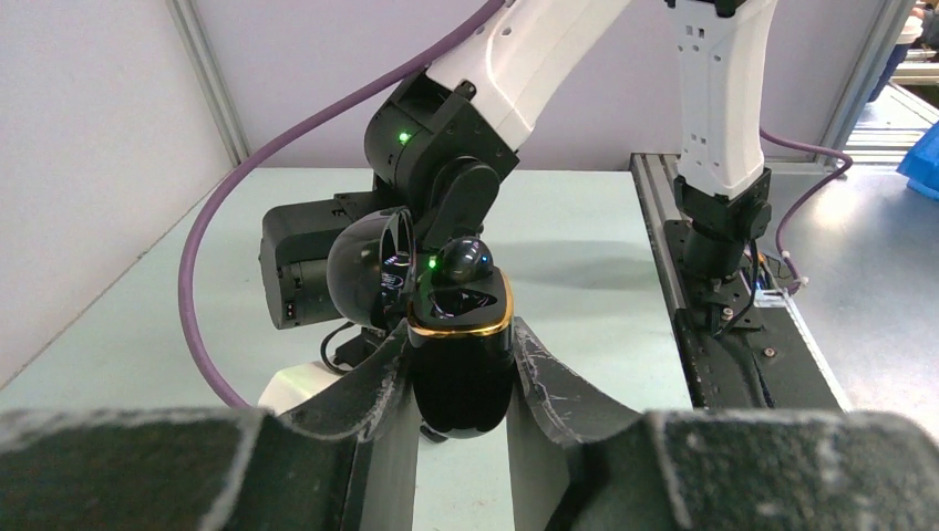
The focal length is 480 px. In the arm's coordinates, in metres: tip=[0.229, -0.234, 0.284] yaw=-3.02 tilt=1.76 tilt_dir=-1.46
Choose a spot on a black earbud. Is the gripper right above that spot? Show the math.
Black earbud: pixel (464, 262)
Spot straight below the gripper: below the picture
Offset right in the picture ≈ 0.005 m
Offset up in the picture ≈ -0.028 m (measured parallel to the ground, though from here the point appears above the landing spot)
Picture right, in the arm's axes = (cos(yaw), sin(yaw)) = (cos(-3.02), sin(-3.02)) = (-0.993, -0.121)
Picture up, in the arm's axes = (-sin(yaw), cos(yaw)) = (0.121, -0.993)
Move = offset right * picture right + offset up * picture up = 0.005 * (-0.993, -0.121) + (-0.028) * (0.121, -0.993) = (-0.008, 0.027) m
Target = tip + move = (0.229, -0.234) + (-0.008, 0.027) = (0.221, -0.207) m
Length of the move = sqrt((-0.008)^2 + 0.027^2) = 0.028 m
Lined up (within 0.02 m)? 0.028 >= 0.02, so no
